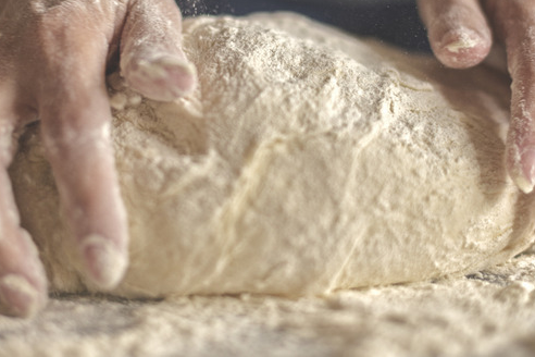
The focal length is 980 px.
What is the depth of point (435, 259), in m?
0.370
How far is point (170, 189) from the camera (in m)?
0.346
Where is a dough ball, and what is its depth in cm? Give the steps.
Position in the image: (298, 170)
Edge pixels: (15, 187), (502, 152)
Span in the image = sqrt((502 - 15)^2 + (187 - 152)^2) = 488 px
Physical span ≈ 18.0 cm
Depth = focal length * physical span / span in the image = 980 * 18.0 / 488 = 36.1 cm
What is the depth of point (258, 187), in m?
0.349
